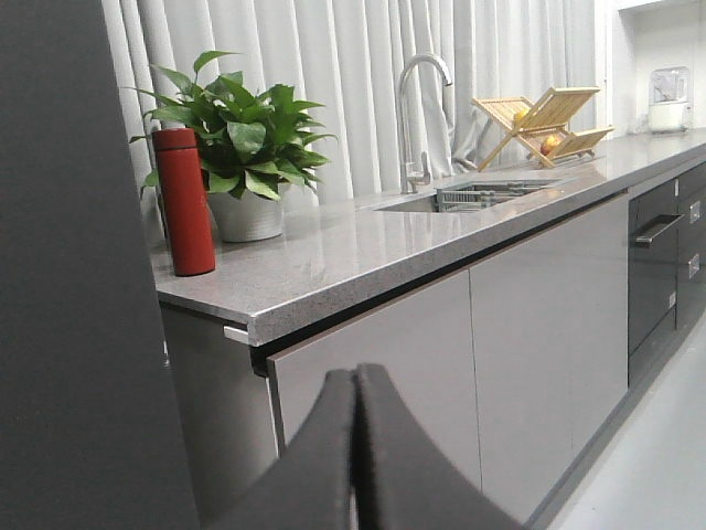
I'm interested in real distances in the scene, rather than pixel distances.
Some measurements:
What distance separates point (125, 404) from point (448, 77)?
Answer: 1.46 metres
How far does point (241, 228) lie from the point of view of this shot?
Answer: 1.15 metres
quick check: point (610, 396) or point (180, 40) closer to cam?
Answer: point (180, 40)
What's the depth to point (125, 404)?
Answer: 0.44 metres
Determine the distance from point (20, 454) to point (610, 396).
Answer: 1.76 metres
